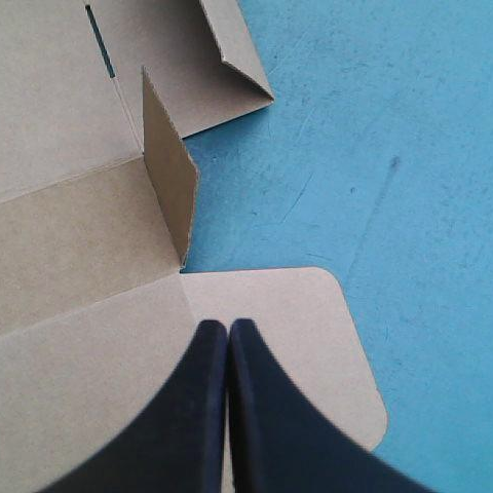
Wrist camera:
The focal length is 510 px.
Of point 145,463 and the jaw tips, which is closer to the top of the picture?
the jaw tips
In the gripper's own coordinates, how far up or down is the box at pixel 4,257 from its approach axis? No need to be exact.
7 cm down
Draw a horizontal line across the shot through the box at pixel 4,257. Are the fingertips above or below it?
below
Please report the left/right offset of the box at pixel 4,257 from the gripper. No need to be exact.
15 cm to the left
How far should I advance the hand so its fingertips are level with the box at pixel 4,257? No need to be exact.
22 cm
